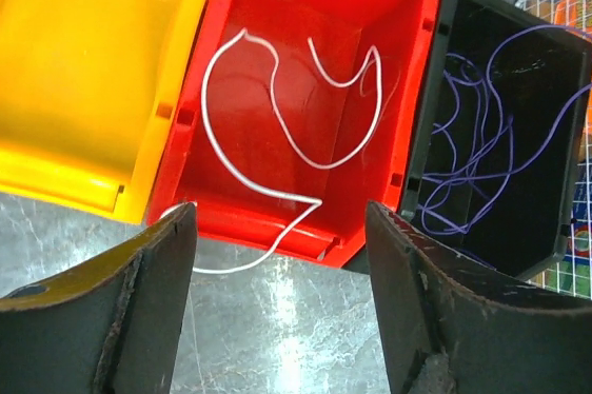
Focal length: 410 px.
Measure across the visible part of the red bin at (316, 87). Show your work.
Real size ≈ 11.8 cm
Edge pixels: (192, 57), (414, 112)
Size in pixels = √((414 − 192)² + (112 − 57)²) = 229 px
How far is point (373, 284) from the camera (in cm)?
13.7
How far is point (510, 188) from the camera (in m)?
0.28
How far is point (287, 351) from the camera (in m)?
0.27
